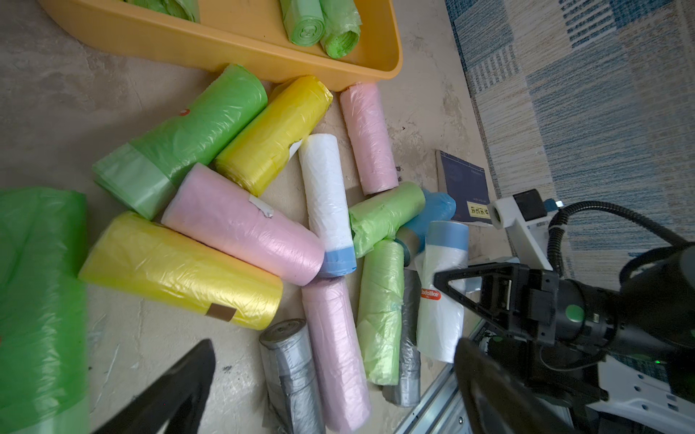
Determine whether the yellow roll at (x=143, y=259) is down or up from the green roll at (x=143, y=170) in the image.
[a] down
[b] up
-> a
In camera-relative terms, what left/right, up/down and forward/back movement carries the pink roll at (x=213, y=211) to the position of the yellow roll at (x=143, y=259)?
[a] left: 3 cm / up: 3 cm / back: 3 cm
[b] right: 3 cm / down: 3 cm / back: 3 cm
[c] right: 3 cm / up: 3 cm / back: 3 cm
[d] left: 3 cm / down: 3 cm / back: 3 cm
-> d
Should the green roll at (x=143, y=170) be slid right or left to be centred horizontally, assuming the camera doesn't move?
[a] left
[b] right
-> b
